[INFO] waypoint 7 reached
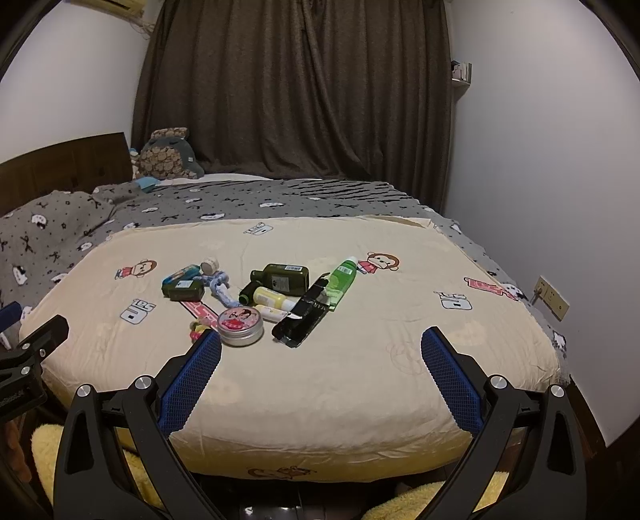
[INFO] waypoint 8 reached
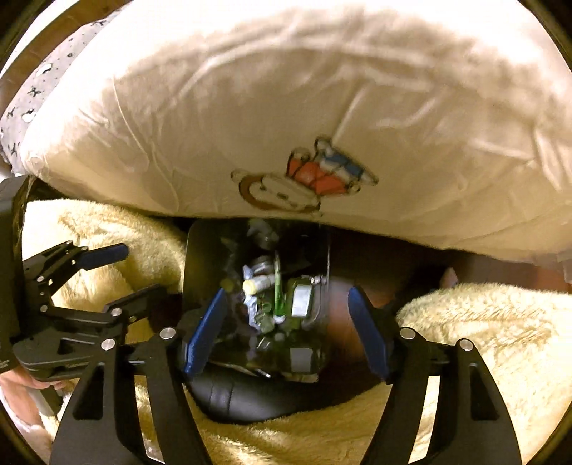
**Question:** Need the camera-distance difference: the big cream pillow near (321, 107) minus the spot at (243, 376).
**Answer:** roughly -6.2 inches

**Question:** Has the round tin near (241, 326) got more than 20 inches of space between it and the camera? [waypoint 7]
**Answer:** no

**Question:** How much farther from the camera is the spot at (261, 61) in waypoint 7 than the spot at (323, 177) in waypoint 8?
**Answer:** 44.8 inches

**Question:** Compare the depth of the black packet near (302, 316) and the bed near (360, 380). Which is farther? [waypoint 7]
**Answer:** the black packet

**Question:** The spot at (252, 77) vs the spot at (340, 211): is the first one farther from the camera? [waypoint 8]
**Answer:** no

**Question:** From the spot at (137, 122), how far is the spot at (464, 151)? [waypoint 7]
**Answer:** roughly 104.4 inches

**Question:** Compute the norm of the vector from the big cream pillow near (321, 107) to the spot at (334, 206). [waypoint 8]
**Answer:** roughly 3.9 inches

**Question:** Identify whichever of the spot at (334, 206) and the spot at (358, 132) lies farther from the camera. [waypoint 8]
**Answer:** the spot at (334, 206)

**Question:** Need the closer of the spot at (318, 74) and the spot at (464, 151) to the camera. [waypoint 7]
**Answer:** the spot at (318, 74)

